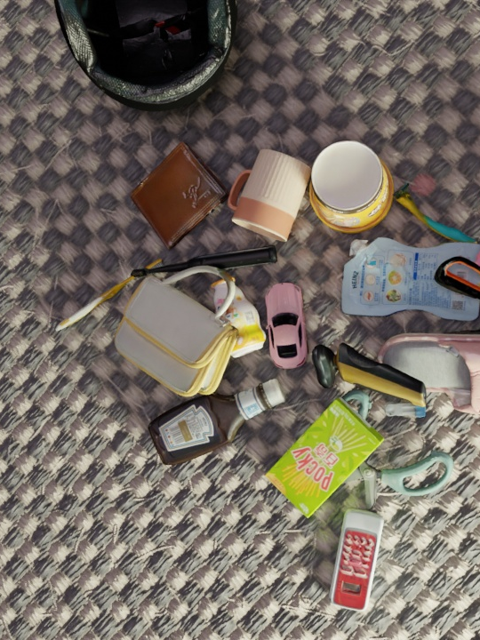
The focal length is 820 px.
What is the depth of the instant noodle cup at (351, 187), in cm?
110.1
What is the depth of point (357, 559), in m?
1.115
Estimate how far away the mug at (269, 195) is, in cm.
114.3
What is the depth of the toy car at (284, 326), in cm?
114.6
